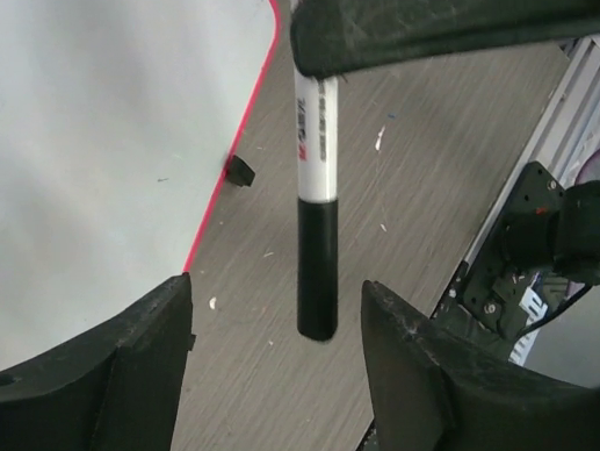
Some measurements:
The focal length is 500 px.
In this image, the depth of the slim white-barrelled marker pen @ (316,131) is roughly 12.1 cm.
The range from the camera to pixel (149,69) is 29.7 cm.
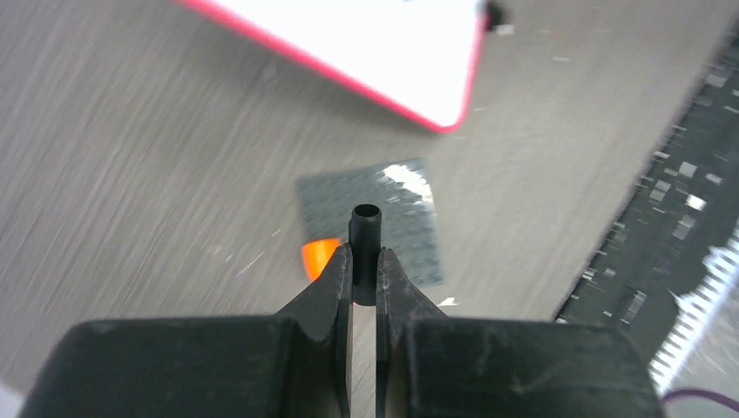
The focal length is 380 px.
In this image, the depth of pixel (494,134) is roughly 37.9 cm.
The range from the camera to the small black cap @ (366,228) is 13.1 cm.
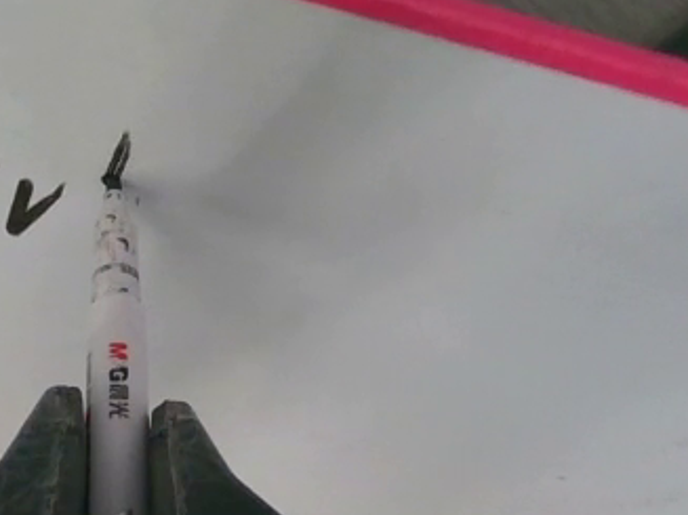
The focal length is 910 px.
In this image, the depth of pixel (541,312) is roughly 21.0 cm.
The range from the camera to the white marker @ (114,341) is 13.3 cm.
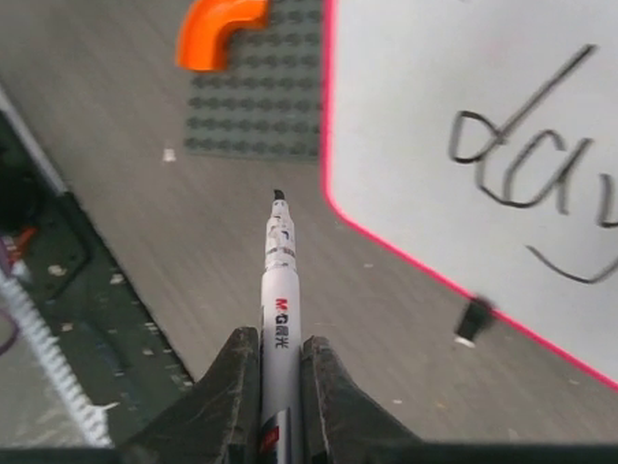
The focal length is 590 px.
In this image, the depth of the white marker @ (279,267) is roughly 15.7 cm.
The range from the camera to pixel (182,155) is 49.0 cm.
